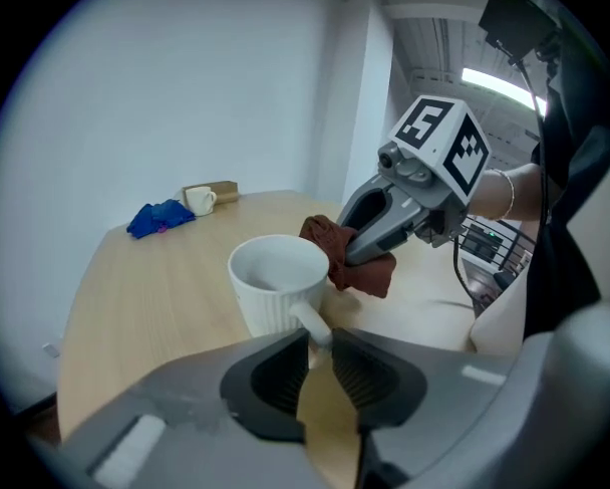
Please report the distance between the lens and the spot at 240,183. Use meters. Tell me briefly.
Measured from the camera, the spot at 240,183 is 0.697 m away.

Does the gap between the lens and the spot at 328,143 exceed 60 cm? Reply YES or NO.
YES.

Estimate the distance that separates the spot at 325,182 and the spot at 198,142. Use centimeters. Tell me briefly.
As the crow flies, the spot at 325,182 to the spot at 198,142 is 79.3 cm.

